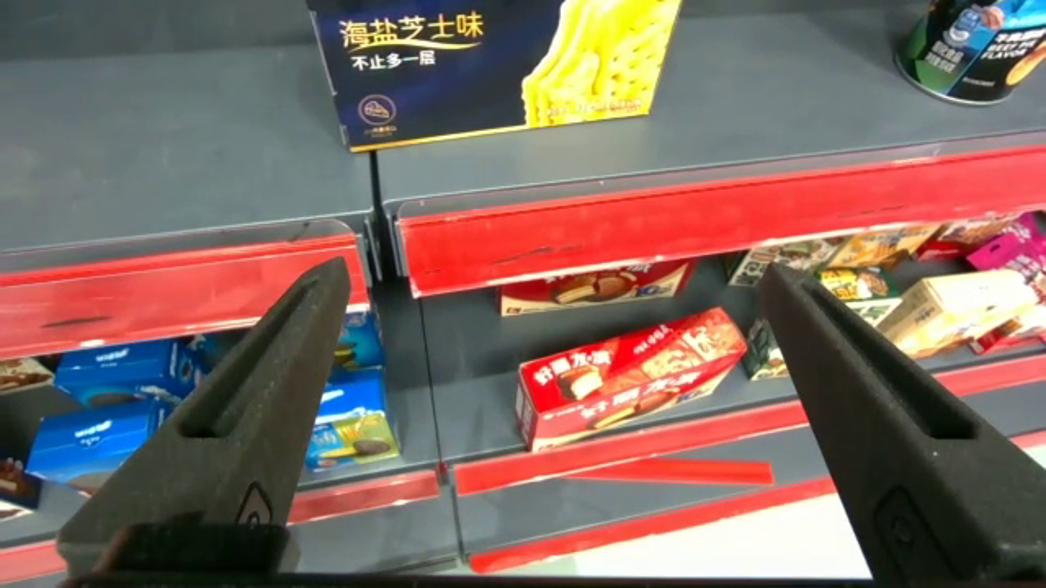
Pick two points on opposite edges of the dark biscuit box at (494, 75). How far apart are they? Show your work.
Physical span ~ 15.1 cm
Endpoints: (327, 75), (659, 75)
Apparent span = 659 - 327 = 332 px
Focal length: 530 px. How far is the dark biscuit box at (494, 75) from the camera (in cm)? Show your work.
Depth = focal length * physical span / apparent span = 530 * 15.1 / 332 = 24.1 cm
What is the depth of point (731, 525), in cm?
98.4
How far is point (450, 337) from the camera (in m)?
0.63
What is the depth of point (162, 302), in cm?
22.7
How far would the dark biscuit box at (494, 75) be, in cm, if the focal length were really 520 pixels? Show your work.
Depth = focal length * physical span / apparent span = 520 * 15.1 / 332 = 23.7 cm
